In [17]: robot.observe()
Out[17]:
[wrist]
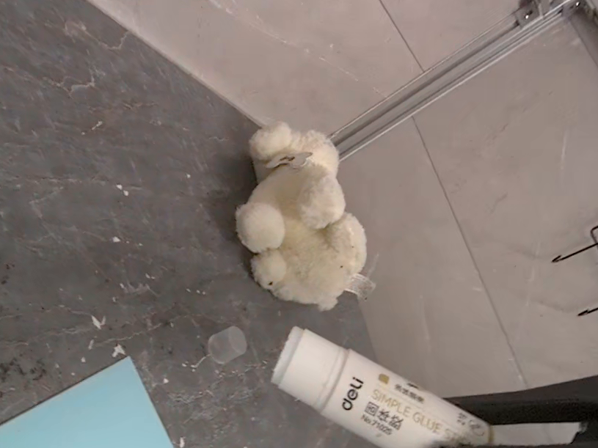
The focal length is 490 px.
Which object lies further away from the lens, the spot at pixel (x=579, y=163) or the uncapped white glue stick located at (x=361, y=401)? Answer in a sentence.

I'd go with the spot at pixel (x=579, y=163).

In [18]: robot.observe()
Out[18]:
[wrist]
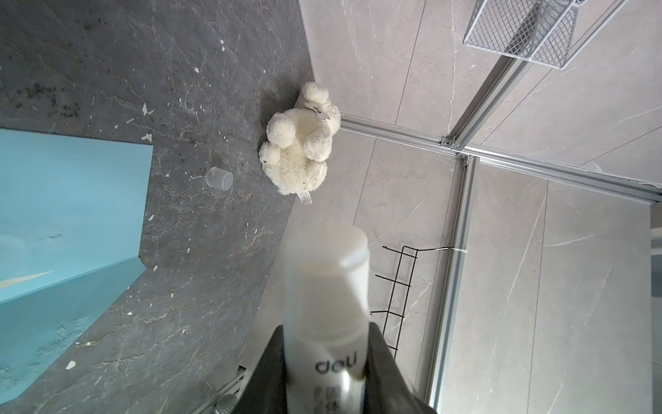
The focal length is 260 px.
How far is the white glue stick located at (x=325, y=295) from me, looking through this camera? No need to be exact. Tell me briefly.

About 6 cm from the camera.

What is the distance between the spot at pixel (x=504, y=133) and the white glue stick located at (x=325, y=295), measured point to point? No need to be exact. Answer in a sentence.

My estimate is 79 cm.

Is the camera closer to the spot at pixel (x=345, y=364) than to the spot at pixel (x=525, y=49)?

yes

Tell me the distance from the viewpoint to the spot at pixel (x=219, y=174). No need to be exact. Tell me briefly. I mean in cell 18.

Roughly 34 cm.

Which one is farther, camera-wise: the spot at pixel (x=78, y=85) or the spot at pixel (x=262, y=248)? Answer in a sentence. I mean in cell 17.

The spot at pixel (x=262, y=248) is further.

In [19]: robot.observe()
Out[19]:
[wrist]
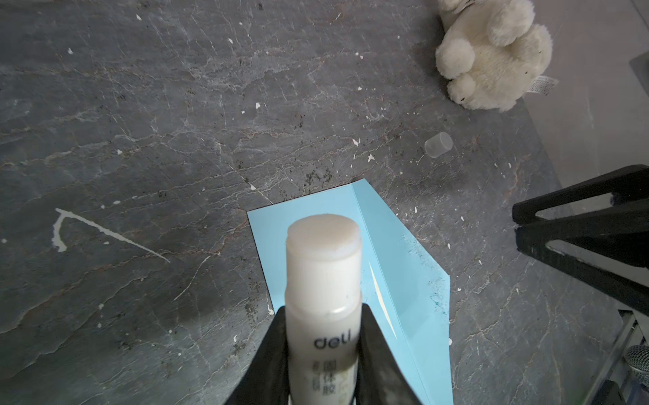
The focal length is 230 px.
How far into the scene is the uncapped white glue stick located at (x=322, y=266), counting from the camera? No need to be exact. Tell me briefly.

Close to 6 cm.

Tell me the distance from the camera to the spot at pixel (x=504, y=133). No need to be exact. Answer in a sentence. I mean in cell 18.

It's 67 cm away.

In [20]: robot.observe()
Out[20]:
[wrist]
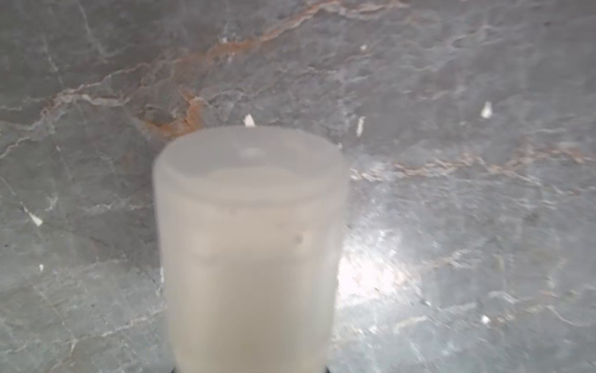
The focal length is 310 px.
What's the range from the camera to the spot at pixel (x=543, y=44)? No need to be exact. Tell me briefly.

About 10 cm.

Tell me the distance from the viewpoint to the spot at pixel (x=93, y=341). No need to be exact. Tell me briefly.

Roughly 11 cm.

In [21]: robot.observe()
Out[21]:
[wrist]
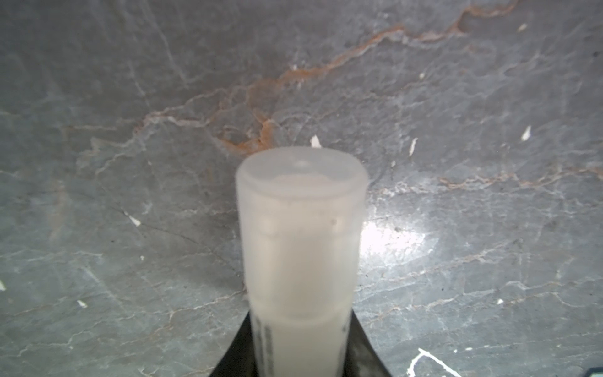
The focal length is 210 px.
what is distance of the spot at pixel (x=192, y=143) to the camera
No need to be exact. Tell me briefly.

7 cm.

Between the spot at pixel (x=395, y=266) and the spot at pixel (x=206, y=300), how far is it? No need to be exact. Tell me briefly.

About 9 cm.

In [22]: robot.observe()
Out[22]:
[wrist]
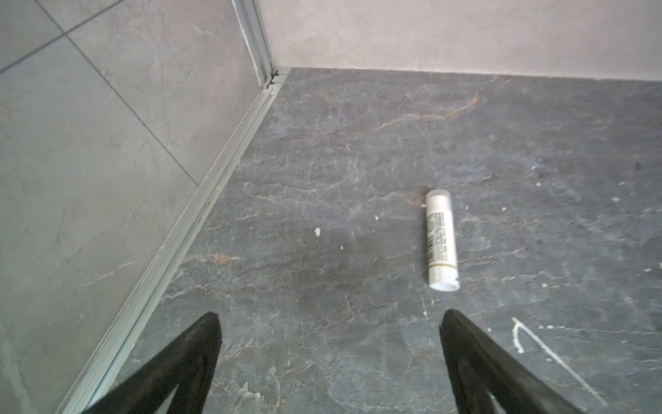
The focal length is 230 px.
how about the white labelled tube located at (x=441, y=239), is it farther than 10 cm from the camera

yes

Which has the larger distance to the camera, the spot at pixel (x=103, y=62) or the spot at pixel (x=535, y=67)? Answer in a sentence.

My answer is the spot at pixel (x=535, y=67).

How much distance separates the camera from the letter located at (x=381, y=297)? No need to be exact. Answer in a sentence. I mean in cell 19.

I'd estimate 22 cm.

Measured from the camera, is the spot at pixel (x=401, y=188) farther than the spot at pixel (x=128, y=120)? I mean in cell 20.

yes

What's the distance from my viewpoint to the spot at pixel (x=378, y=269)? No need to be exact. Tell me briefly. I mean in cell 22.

Around 24 cm.

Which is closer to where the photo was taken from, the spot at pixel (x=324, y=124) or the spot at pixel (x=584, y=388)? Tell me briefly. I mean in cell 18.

Should be the spot at pixel (x=324, y=124).

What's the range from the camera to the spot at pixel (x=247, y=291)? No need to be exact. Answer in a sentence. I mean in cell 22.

Its depth is about 24 cm.

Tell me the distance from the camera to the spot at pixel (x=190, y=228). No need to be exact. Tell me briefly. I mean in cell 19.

Looks like 17 cm.

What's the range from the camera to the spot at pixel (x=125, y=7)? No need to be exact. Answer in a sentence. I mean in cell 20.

It's roughly 7 cm from the lens.

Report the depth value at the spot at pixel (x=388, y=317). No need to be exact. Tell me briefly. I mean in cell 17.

Roughly 83 cm.

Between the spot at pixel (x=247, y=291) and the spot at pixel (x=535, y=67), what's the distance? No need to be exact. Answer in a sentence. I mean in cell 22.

I get 55 cm.

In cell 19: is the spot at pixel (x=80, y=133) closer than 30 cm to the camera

yes

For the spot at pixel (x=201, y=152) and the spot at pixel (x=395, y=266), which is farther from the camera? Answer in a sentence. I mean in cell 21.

The spot at pixel (x=395, y=266) is the farther one.

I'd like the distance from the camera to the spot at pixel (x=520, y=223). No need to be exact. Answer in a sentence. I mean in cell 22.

I'd estimate 25 cm.

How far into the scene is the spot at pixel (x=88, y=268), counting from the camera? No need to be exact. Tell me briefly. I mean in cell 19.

Estimated at 14 cm.

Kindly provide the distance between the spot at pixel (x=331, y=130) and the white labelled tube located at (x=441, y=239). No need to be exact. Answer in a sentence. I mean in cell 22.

The distance is about 22 cm.

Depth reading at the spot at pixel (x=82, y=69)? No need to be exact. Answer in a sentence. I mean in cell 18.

The depth is 18 cm.

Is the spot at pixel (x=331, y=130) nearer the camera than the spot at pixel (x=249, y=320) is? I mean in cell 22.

no

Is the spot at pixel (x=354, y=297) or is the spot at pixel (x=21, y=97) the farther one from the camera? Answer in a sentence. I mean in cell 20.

I think the spot at pixel (x=354, y=297).

